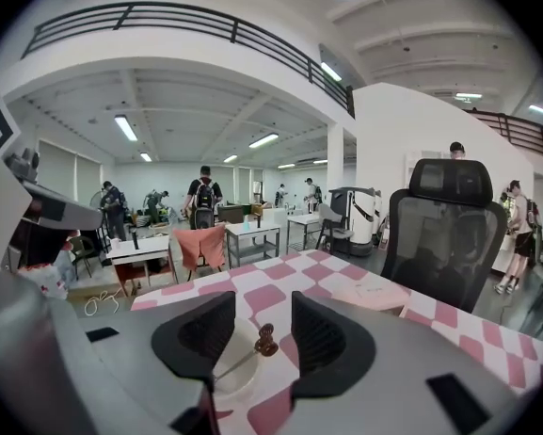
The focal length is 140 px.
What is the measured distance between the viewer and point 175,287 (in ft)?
0.943

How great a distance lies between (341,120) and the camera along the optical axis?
2531 mm

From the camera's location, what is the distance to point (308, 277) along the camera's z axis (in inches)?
14.17

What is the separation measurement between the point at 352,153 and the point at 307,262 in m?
6.042

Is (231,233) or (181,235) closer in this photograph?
(181,235)

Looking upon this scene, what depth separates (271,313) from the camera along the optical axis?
0.793 feet

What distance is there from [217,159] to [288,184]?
3.341m

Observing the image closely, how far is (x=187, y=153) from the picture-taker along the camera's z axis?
4885 millimetres

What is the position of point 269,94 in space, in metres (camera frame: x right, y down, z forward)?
(-0.008, -1.774, 1.703)

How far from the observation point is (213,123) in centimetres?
290.6

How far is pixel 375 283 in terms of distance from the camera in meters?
0.314

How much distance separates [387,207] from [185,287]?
360.4cm

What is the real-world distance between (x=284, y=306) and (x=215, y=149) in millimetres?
5304

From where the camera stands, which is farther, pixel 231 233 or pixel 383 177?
pixel 383 177

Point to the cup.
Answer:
(229, 383)

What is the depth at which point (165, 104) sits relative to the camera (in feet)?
5.860

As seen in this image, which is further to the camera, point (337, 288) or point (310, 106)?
point (310, 106)

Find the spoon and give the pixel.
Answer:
[252,351]

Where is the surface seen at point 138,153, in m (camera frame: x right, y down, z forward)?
(-4.640, -2.303, 3.654)
